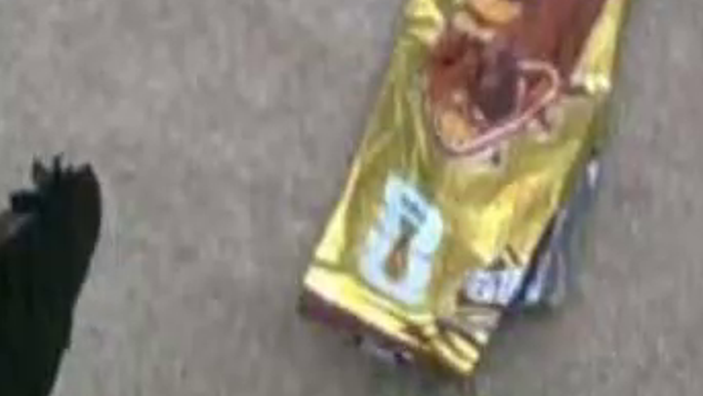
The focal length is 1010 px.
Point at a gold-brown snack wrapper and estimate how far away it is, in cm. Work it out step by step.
Position in the image: (494, 46)
Endpoints: (401, 14), (613, 85)
Size in pixels = √((613 − 401)² + (85 − 14)²) = 224 px
Real size ≈ 7.3 cm
Distance = focal length × real size ÷ size in pixels = 1010 × 7.3 ÷ 224 = 32.9 cm
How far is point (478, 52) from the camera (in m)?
0.338
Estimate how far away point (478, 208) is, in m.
0.308
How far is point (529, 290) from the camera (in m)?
0.301
